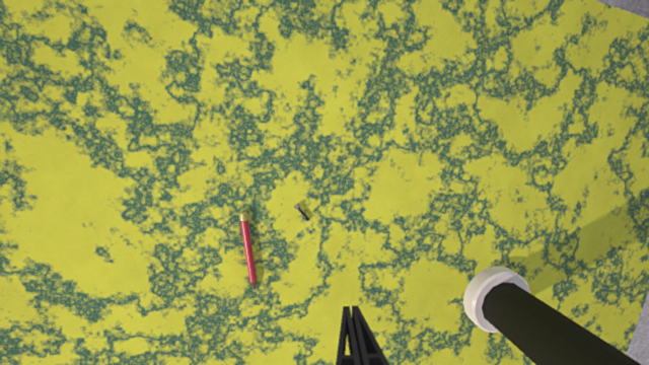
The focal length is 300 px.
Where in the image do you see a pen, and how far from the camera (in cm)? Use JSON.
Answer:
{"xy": [248, 248], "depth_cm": 34.3}

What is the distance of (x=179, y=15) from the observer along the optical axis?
0.976ft

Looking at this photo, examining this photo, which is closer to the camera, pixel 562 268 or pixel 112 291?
pixel 112 291

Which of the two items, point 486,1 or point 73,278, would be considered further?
point 486,1

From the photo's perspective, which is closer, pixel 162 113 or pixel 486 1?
pixel 162 113

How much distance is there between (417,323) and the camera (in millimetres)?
414

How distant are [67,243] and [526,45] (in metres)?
0.565

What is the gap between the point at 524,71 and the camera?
0.377 metres

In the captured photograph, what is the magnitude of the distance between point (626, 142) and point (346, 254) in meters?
0.424

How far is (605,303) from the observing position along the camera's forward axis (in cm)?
47.4

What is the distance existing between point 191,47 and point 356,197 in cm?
23.8

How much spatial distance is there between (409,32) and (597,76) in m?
0.270

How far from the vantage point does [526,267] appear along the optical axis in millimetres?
432

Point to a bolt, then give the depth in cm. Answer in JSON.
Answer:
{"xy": [300, 210], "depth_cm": 35.0}

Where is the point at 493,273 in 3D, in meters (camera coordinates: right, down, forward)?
(0.225, 0.121, 0.406)

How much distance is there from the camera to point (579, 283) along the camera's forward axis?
1.496 feet

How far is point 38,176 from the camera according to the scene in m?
0.299

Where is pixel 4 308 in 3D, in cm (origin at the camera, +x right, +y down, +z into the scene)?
(-33.1, 13.0, 31.4)

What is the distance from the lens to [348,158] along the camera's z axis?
355 mm
